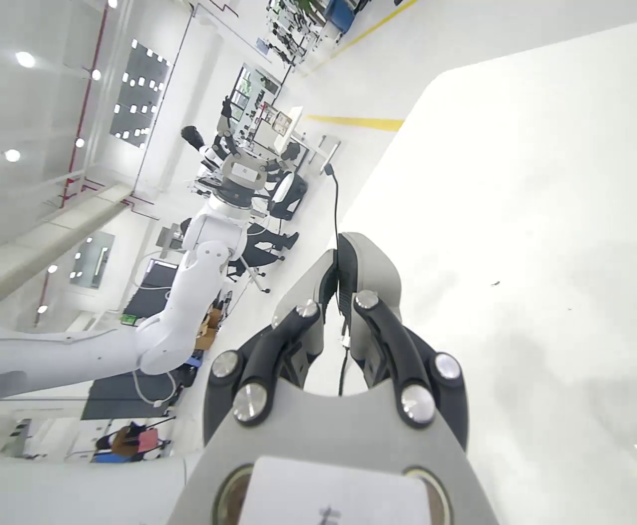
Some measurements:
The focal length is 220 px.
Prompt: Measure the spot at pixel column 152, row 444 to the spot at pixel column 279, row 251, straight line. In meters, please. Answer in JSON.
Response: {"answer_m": 4.04}

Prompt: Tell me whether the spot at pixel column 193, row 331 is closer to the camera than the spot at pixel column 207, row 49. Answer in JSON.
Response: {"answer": true}

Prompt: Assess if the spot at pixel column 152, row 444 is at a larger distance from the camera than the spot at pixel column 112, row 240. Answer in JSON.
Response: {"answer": false}

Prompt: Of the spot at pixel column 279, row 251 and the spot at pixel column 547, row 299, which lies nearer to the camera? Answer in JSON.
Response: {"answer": "spot at pixel column 547, row 299"}

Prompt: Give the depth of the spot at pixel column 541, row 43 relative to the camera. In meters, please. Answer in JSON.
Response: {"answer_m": 1.15}

